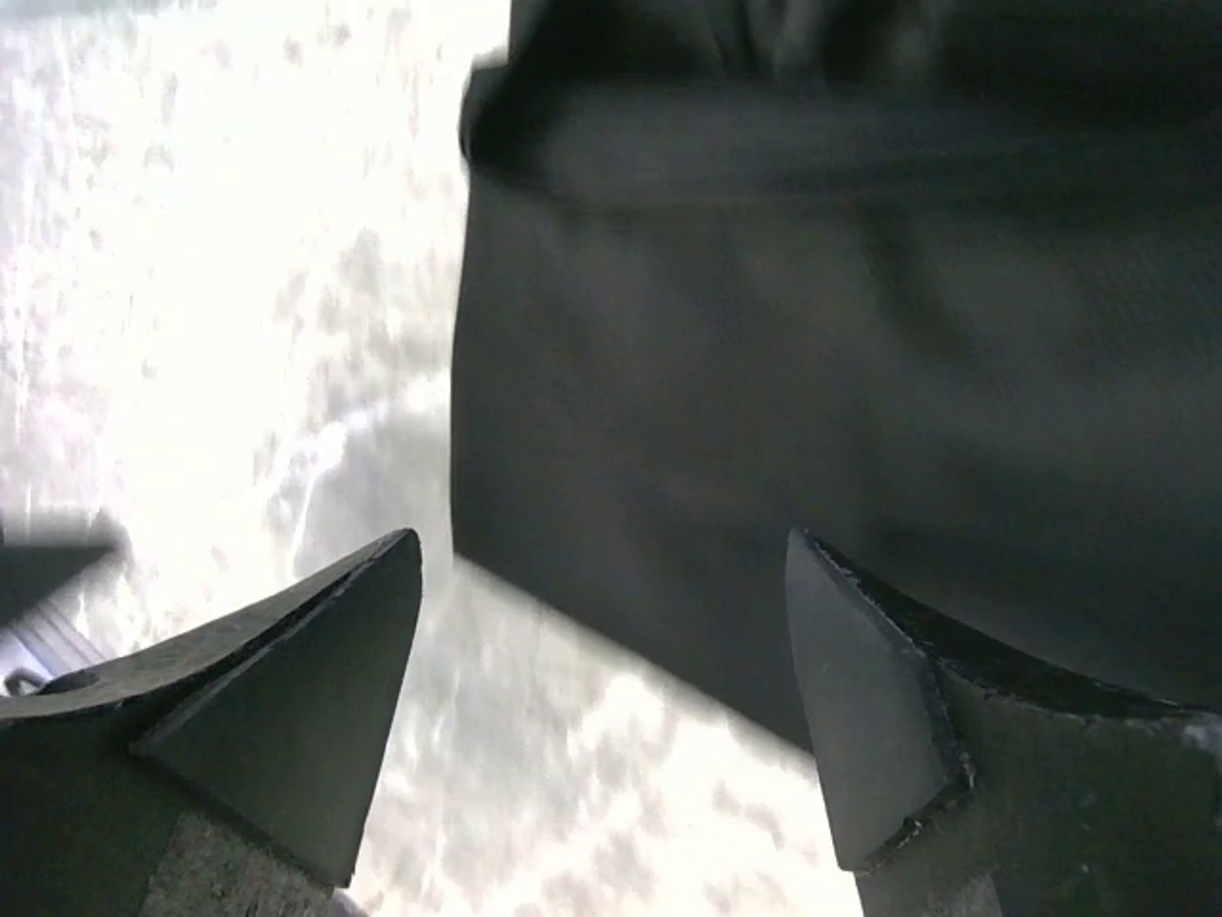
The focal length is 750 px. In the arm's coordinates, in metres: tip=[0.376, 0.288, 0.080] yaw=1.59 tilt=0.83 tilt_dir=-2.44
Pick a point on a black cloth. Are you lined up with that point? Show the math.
Black cloth: at (860, 272)
Spot straight below the gripper: (733, 478)
Offset right in the picture ≈ 0.028 m
Offset up in the picture ≈ 0.052 m
Picture right, in the arm's axes = (cos(yaw), sin(yaw)) = (cos(1.59), sin(1.59)) = (-0.019, 1.000)
Picture up, in the arm's axes = (-sin(yaw), cos(yaw)) = (-1.000, -0.019)
Move = offset right · picture right + offset up · picture up = 0.028 · (-0.019, 1.000) + 0.052 · (-1.000, -0.019) = (-0.053, 0.027) m
Goal = tip + move = (0.376, 0.288) + (-0.053, 0.027) = (0.323, 0.315) m
Length of the move = √((-0.053)² + 0.027²) = 0.059 m
Lined up (within 0.02 m)? 0.059 ≥ 0.02, so no
